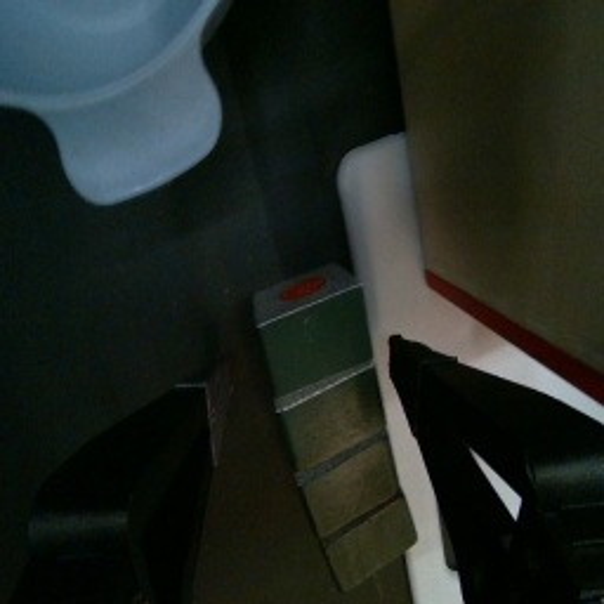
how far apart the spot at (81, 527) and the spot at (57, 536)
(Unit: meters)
Around 0.004 m.
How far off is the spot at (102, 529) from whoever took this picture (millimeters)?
Around 68 mm.
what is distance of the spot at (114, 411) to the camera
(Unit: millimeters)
Around 162 mm.
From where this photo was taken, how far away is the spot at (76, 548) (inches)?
Around 2.7 in.
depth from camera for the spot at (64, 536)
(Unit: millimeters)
Around 68 mm.
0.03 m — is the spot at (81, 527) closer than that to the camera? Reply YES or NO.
NO.
